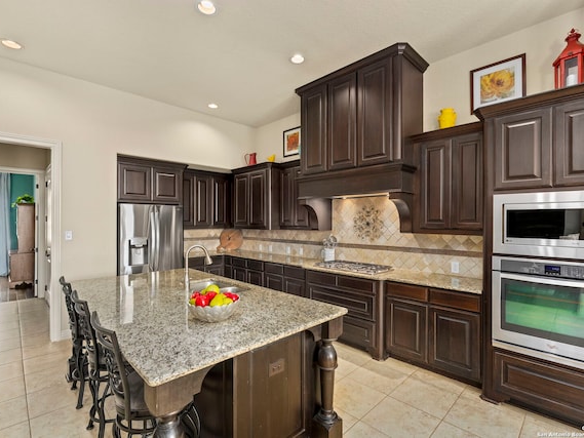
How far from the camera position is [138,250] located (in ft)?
13.6

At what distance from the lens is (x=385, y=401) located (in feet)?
7.77

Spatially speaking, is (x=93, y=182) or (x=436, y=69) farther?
(x=93, y=182)

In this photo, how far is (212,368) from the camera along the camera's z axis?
162 centimetres

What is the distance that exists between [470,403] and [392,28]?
3188 mm

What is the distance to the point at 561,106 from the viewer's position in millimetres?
2043

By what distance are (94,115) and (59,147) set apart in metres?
0.59

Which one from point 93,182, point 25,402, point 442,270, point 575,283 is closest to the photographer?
point 575,283

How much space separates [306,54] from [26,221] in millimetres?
6347

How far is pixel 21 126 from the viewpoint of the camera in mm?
3404

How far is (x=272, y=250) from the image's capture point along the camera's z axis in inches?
206

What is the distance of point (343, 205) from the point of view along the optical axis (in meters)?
4.11

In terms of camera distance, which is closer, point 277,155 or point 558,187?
point 558,187

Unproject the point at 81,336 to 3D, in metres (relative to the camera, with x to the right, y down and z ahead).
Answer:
(-1.51, 0.85, 2.18)

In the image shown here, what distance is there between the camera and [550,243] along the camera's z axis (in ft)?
6.73

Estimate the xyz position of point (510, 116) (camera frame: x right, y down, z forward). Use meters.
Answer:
(1.66, -0.78, 2.26)

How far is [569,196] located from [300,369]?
2106 mm

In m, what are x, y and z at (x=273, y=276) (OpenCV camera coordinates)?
(-0.26, 0.82, 4.29)

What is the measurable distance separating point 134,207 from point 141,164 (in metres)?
0.60

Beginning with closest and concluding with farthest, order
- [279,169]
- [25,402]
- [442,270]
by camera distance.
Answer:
[25,402] → [442,270] → [279,169]

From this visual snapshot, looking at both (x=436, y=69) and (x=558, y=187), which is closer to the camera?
(x=558, y=187)

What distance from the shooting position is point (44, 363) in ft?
10.00

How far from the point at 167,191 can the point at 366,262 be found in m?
3.00
